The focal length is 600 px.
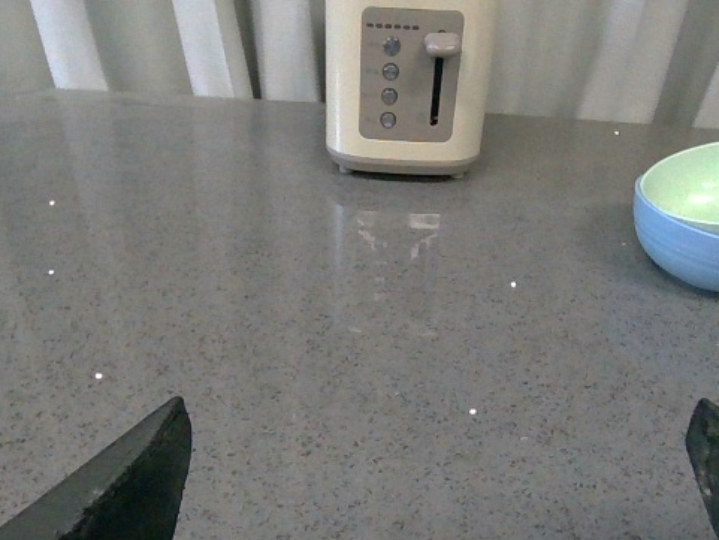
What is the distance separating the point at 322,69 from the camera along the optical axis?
810 millimetres

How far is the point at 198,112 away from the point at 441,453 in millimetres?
632

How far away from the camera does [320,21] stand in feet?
2.529

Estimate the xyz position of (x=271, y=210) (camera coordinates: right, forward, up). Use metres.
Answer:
(-0.076, 0.522, 0.051)

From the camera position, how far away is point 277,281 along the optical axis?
0.417 meters

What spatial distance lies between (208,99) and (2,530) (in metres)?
0.836

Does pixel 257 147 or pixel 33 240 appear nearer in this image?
pixel 33 240

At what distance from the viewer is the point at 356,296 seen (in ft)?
1.316

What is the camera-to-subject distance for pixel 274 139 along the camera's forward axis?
692 millimetres

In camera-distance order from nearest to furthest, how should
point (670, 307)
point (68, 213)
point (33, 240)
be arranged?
point (670, 307), point (33, 240), point (68, 213)

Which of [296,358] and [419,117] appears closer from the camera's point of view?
[296,358]

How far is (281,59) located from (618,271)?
0.540 m

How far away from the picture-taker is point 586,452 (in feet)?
0.921

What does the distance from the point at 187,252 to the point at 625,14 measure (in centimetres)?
58.1

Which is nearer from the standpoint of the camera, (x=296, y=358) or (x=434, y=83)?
(x=296, y=358)

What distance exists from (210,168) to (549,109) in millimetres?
460

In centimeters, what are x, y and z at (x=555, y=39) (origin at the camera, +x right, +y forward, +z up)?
(24.9, 76.0, 29.3)

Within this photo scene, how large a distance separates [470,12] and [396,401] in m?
0.337

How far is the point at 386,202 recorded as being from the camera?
21.38 inches

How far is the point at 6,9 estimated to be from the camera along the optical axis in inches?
32.68

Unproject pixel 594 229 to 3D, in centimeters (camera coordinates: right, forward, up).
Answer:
(19.8, 49.8, 3.4)

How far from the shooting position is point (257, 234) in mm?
481

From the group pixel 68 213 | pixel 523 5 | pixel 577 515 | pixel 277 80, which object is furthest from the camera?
pixel 277 80
